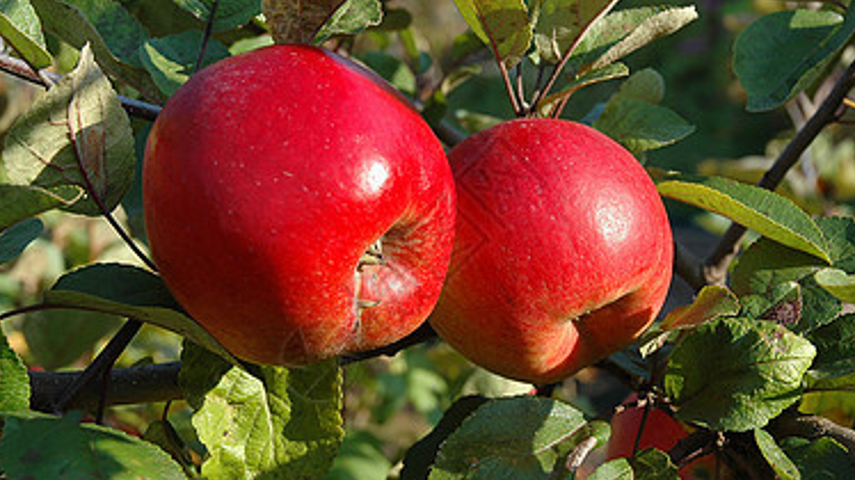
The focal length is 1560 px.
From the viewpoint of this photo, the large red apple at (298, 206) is 36.4 cm away.
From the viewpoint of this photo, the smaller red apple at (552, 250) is 40.2 cm away.
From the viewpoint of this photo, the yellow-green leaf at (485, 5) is 42.5 cm away.
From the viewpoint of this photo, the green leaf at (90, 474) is 35.0 cm away.
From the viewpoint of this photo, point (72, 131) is 39.6 cm away.
